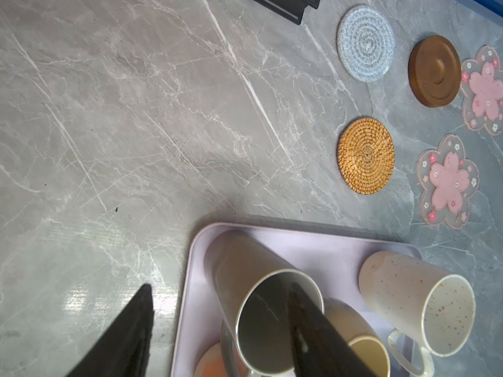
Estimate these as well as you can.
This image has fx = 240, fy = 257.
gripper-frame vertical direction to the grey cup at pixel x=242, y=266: Down
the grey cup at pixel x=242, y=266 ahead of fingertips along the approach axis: 90 millimeters
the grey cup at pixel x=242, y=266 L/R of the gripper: Right
